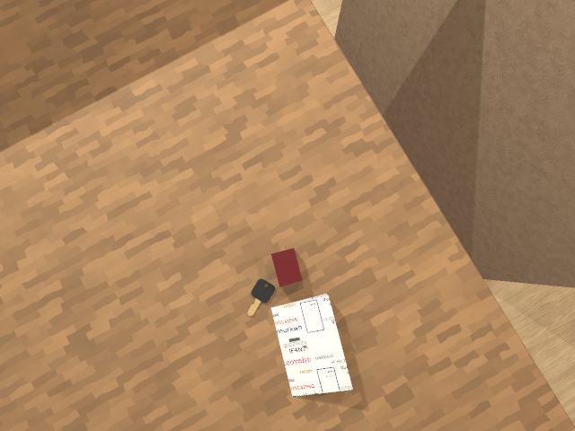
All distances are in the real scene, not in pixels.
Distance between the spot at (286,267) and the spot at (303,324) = 7.2 centimeters
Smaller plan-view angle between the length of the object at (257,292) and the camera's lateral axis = 60 degrees
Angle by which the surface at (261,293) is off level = 0 degrees
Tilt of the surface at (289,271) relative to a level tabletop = 0 degrees
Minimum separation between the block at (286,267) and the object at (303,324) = 2.3 centimeters
